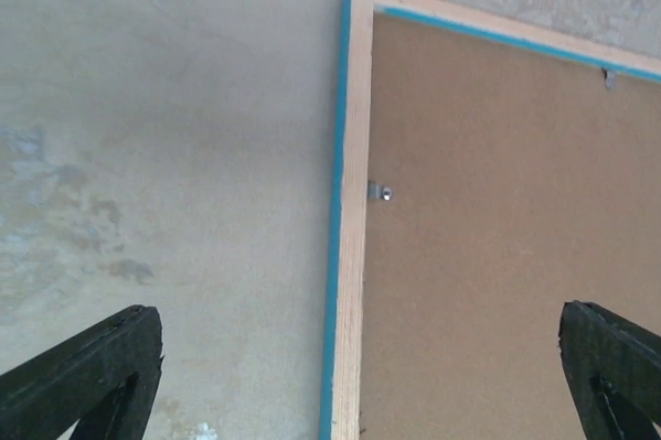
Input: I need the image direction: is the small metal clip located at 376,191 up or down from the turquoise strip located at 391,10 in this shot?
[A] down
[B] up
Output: A
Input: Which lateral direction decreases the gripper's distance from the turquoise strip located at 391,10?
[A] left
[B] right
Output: B
